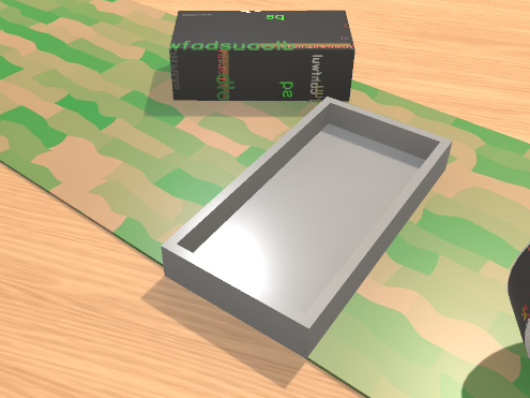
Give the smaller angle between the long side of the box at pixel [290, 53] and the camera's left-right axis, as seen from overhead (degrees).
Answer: 0
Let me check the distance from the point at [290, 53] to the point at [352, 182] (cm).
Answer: 10.4
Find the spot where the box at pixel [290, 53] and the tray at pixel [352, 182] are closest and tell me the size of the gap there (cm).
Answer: 2.6
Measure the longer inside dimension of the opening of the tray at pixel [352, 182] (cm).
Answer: 15.1
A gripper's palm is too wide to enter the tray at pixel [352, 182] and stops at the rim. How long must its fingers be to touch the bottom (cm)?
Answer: 1.6
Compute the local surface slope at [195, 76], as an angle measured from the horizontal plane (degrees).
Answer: 90
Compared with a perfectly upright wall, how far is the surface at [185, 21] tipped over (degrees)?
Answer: 90
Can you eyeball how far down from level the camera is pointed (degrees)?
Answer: 42
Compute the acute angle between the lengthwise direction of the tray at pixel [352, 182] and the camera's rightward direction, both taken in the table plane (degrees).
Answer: 56
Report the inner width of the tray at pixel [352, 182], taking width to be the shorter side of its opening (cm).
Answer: 7.2
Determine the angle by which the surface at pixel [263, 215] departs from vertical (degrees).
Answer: 90
